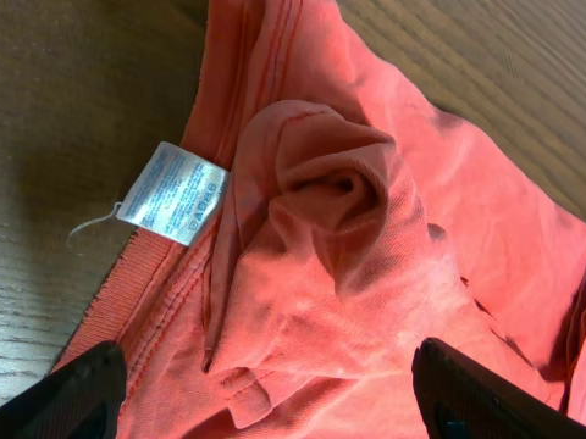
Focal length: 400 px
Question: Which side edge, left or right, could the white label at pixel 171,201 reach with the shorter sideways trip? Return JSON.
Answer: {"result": "left"}

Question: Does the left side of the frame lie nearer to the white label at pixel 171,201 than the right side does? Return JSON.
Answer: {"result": "yes"}

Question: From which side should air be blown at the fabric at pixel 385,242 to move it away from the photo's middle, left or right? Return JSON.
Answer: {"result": "left"}

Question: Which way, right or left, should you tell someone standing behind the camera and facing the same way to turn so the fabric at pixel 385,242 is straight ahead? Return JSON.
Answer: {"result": "right"}

